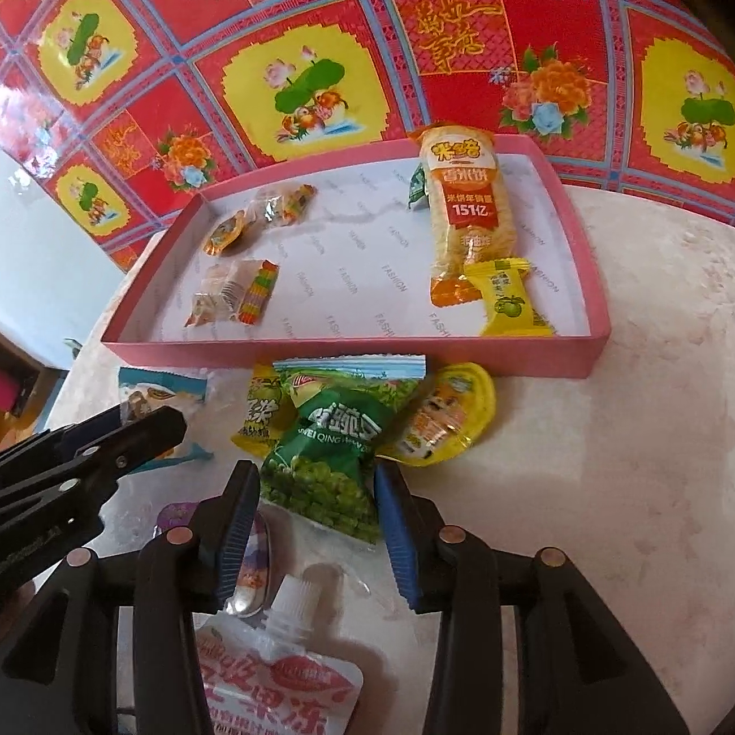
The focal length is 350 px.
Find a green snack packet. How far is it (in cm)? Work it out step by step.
Location: (344, 399)
Opposite edges: (308, 517), (353, 357)
Apparent size = √((353 − 308)² + (517 − 357)²) = 166 px
Physical size ≈ 6.0 cm
Depth = focal length × physical size / apparent size = 350 × 6.0 / 166 = 12.7 cm
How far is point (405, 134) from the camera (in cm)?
19.4
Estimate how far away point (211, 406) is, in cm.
18.0
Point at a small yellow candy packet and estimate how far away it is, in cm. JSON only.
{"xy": [510, 315], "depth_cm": 12.3}
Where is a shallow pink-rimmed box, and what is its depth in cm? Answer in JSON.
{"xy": [570, 353], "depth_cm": 10.2}
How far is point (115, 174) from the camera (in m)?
0.271
